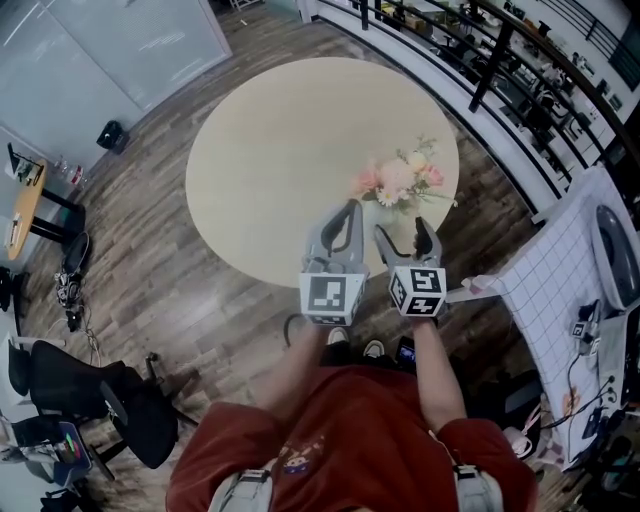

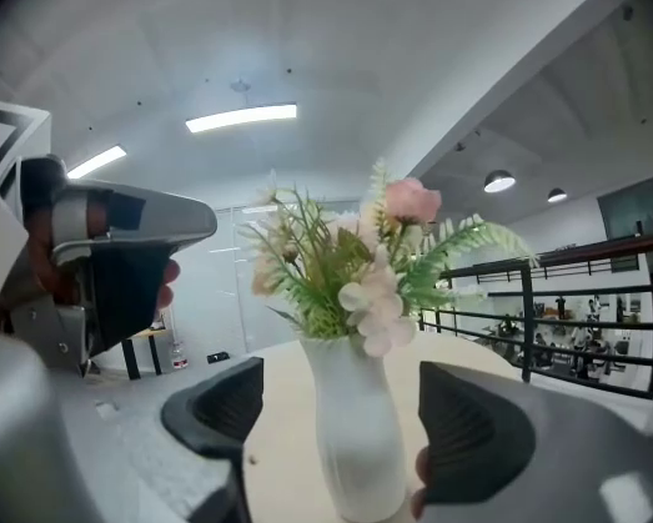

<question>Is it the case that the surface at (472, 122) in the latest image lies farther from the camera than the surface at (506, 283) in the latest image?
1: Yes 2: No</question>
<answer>2</answer>
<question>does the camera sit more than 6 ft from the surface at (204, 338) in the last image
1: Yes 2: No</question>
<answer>1</answer>
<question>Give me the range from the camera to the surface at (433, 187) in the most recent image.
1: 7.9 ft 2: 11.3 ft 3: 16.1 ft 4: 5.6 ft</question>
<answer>3</answer>
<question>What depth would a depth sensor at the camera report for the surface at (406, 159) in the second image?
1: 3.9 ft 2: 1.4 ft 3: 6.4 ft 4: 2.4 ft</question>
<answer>3</answer>
